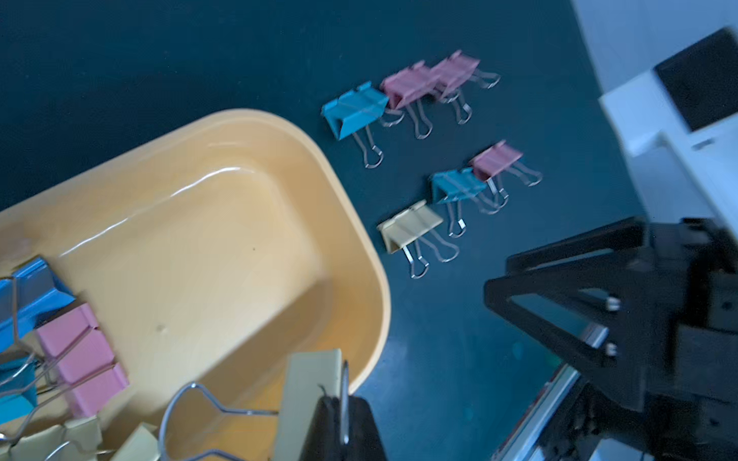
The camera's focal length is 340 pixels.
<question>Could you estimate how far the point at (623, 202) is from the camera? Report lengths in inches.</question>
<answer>20.3</answer>
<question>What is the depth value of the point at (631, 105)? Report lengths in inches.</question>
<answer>6.5</answer>
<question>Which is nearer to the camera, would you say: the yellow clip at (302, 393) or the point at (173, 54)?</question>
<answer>yellow clip at (302, 393)</answer>
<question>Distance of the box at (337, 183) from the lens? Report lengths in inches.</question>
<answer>7.9</answer>
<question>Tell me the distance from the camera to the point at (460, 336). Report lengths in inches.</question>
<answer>13.4</answer>
